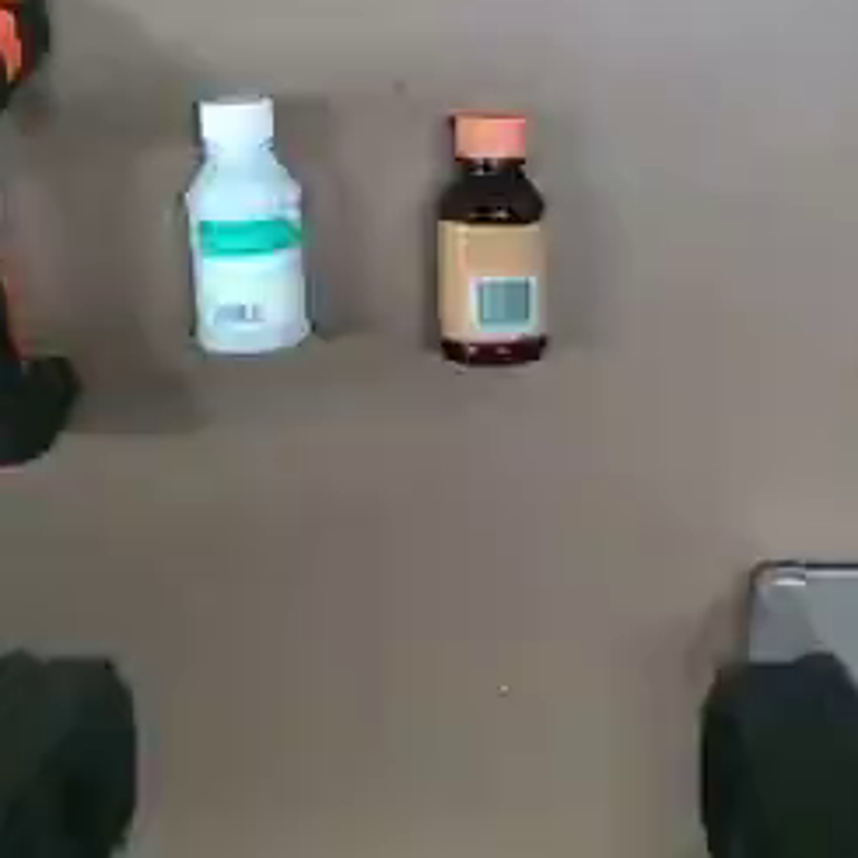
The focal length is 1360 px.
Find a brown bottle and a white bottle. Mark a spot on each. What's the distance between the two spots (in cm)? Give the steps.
Brown bottle: pixel (492, 211), depth ≈ 53.1 cm
White bottle: pixel (243, 197), depth ≈ 52.8 cm
Gap across the image ≈ 9.7 cm
Depth gap = 53.1 − 52.8 = 0.3 cm
Straight-line distance = √(gap across the image² + depth gap²) = √(9.7² + 0.3²) = 9.7 cm
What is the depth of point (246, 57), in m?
0.55
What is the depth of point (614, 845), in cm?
63.9
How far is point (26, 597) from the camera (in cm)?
61.0
